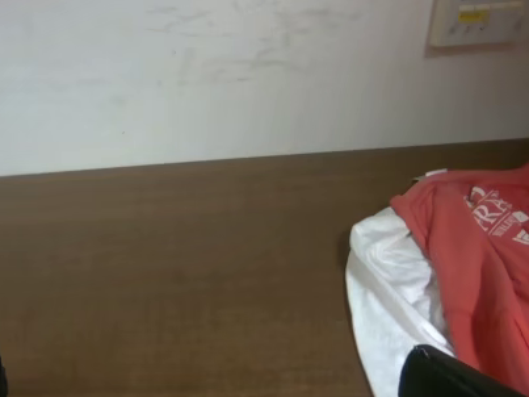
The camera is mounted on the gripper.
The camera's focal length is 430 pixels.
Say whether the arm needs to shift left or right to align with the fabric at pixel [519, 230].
right
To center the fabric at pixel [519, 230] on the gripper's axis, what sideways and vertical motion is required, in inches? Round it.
12 in to the right, 4 in down
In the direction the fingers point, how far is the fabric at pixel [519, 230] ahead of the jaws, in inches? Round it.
11 in
